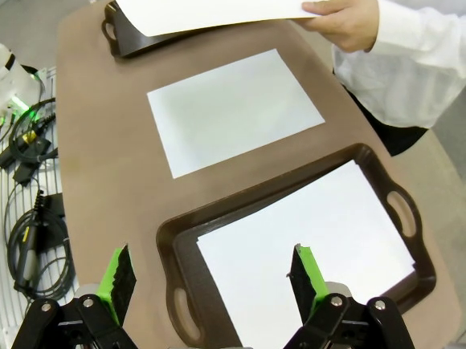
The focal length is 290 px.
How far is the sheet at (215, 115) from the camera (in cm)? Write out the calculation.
Real size ≈ 29.5 cm
Opposite edges: (160, 136), (300, 85)
Size in pixels = √((300 − 160)² + (136 − 85)²) = 149 px
Depth = focal length × real size / size in pixels = 290 × 29.5 / 149 = 57.4 cm
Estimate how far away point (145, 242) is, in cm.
45.6
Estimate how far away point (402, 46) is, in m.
0.318
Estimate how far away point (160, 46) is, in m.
0.647
